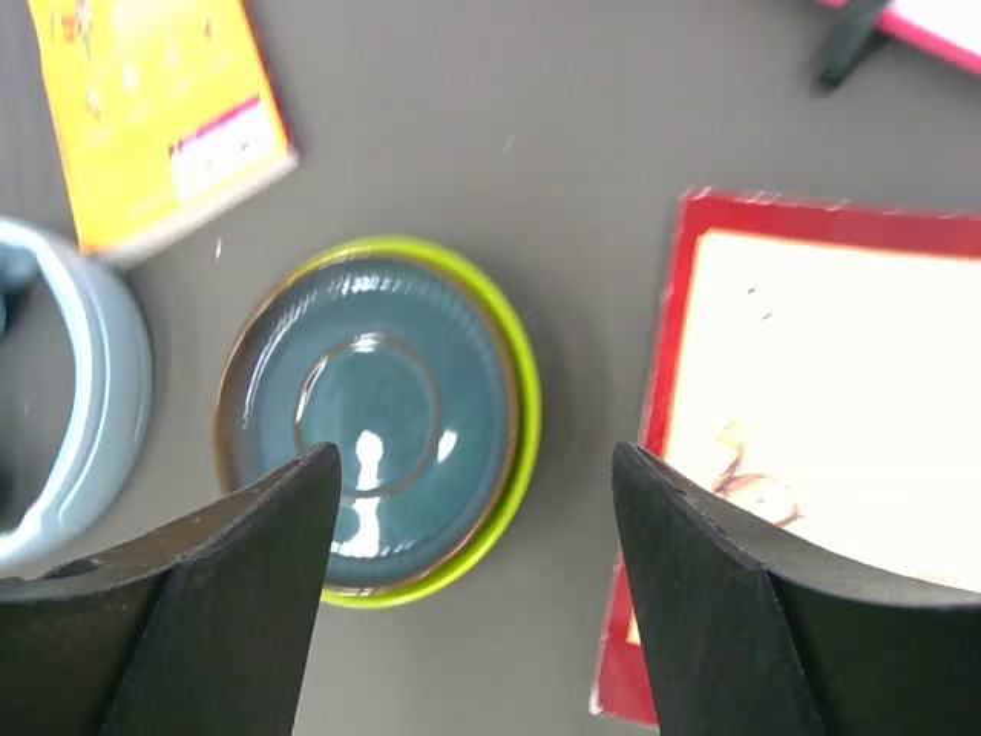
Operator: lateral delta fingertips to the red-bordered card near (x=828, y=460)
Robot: right: 12.2 centimetres
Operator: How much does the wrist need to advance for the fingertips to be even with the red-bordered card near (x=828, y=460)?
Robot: approximately 3.0 centimetres
